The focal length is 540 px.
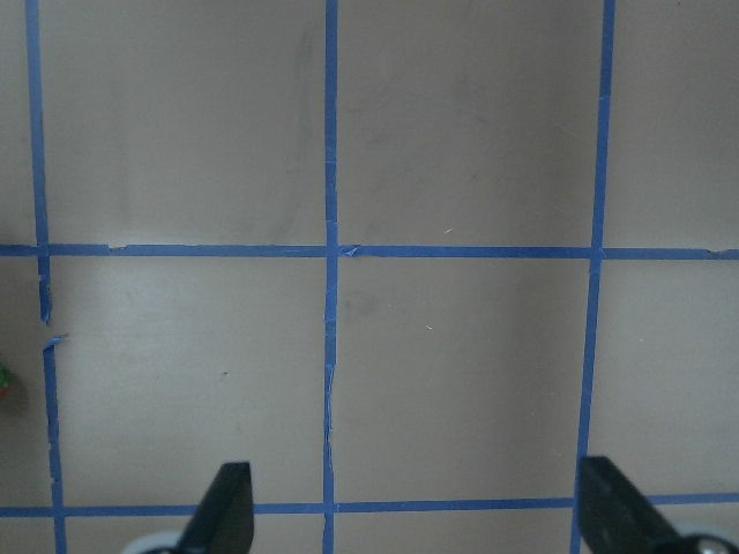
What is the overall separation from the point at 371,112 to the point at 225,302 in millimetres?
206

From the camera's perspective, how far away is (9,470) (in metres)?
0.472

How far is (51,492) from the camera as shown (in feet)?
1.565

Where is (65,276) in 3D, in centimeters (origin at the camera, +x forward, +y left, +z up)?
(45.5, 26.0, 0.2)

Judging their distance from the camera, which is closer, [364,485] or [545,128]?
[545,128]

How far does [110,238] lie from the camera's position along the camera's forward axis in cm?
45.4

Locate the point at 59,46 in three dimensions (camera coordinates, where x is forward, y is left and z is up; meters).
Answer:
(0.432, 0.253, 0.189)

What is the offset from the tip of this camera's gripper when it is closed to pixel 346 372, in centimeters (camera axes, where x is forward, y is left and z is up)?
(32.0, 3.4, -2.6)

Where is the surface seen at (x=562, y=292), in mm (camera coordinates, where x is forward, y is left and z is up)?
(484, -173, -12)

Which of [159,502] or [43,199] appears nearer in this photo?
[43,199]

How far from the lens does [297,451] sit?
0.487 m

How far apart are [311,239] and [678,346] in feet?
1.158

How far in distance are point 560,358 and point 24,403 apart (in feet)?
1.569

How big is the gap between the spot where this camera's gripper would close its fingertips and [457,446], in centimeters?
35.6

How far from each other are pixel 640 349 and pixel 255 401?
0.355m

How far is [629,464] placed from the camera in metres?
0.509

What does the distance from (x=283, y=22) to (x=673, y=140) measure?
35.3 cm

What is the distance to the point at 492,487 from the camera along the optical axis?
503mm

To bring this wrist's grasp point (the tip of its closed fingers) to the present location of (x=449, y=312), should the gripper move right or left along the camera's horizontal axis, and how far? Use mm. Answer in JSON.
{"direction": "right", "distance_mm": 58}

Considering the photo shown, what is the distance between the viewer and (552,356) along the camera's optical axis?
491 mm

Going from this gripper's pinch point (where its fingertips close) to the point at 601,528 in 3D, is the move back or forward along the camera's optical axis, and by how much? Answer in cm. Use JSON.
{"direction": "back", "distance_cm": 2.9}

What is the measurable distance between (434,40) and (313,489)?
0.410 metres

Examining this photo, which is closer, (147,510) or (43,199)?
(43,199)

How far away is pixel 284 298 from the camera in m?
0.469

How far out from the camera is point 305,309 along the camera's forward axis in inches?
18.57
